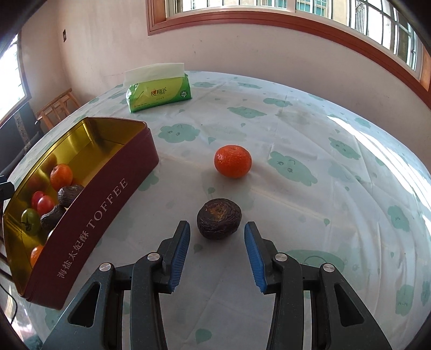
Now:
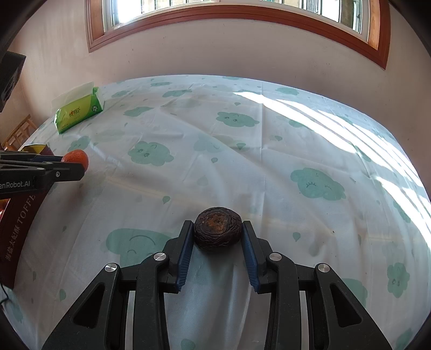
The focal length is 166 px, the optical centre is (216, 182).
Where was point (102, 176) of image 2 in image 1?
[244, 184]
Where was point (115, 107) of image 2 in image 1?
[208, 98]
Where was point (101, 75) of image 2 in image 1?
[160, 61]
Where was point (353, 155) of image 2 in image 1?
[411, 195]
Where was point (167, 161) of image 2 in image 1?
[313, 182]
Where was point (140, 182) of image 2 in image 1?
[297, 200]
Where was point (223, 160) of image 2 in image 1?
[352, 189]
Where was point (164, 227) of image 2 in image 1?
[331, 247]
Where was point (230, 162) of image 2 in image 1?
[357, 193]
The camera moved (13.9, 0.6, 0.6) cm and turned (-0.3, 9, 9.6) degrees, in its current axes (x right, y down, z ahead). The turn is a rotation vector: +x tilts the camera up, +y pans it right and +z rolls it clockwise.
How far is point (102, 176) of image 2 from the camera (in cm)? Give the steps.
Match in image 1: (244, 184)
Lens distortion: too large to triangulate
Depth by eye ≈ 16.6 cm
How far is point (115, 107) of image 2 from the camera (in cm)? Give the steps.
Match in image 1: (208, 98)
Lens distortion: too large to triangulate
Depth by eye ≈ 30.4 cm
